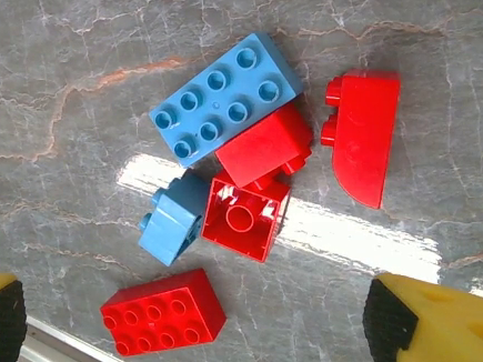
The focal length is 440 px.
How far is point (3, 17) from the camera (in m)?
0.256
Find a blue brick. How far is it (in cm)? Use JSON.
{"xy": [250, 82], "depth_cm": 18.1}
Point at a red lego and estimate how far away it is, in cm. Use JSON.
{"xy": [173, 311], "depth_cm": 22.1}
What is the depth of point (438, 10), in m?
0.164
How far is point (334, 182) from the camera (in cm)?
19.5
